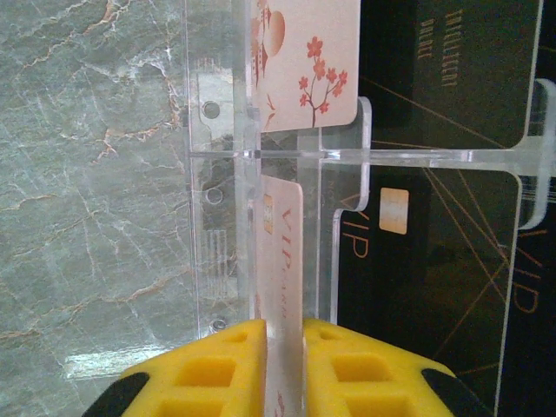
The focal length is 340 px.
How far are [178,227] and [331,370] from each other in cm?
10.5

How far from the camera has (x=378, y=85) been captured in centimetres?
8.4

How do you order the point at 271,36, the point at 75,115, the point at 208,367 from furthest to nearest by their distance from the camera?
1. the point at 75,115
2. the point at 271,36
3. the point at 208,367

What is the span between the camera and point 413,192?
7.9cm

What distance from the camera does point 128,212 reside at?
14.9 centimetres

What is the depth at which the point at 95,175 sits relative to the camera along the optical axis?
0.145 metres

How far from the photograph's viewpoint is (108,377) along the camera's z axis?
16.0cm

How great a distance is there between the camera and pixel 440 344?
0.077 m

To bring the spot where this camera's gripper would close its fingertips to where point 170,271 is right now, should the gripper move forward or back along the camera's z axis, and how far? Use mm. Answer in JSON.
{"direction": "forward", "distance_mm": 61}

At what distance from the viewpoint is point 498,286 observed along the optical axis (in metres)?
0.066

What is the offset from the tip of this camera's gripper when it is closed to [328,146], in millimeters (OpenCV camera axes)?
(13, -52, 1)

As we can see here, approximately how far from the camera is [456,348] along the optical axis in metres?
0.074

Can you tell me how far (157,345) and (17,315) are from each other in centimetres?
6.4

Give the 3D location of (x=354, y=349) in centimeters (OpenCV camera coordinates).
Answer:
(1.6, 3.1, 7.2)

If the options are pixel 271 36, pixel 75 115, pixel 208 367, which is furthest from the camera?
pixel 75 115

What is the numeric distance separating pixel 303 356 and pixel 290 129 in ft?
0.201

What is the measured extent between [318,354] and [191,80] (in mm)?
119

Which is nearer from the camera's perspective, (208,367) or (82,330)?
(208,367)

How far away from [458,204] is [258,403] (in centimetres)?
6.1

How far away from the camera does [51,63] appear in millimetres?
137

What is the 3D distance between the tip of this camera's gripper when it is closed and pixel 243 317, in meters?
0.071

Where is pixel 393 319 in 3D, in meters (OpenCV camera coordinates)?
(0.029, 0.029, 0.087)

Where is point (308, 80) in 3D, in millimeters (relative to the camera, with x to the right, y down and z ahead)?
(7, -34, 91)

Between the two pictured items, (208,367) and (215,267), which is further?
(215,267)

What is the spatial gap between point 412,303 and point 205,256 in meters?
0.098

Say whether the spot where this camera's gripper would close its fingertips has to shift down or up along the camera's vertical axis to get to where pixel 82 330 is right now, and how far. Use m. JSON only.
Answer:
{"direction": "down", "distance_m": 0.023}
